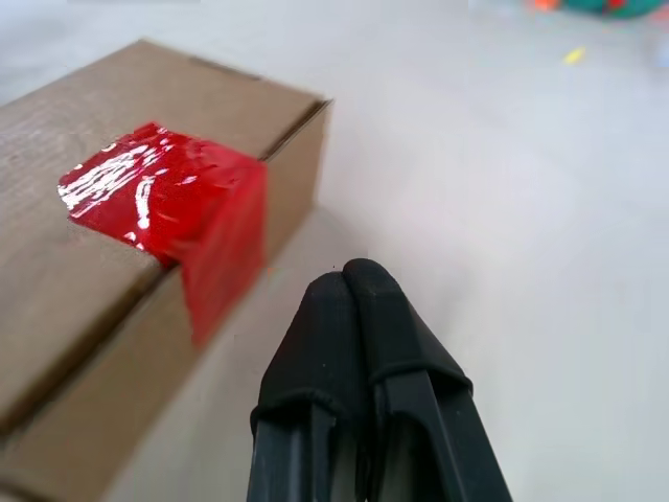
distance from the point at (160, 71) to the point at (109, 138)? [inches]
About 2.0 inches, straight-line.
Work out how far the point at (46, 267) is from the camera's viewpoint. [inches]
The depth is 4.0 inches.
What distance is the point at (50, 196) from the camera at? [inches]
4.6 inches or so.
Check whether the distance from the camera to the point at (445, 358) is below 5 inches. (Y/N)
Y.
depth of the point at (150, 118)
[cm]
The point at (150, 118) sits about 14.7 centimetres away.
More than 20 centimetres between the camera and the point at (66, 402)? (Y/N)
N.
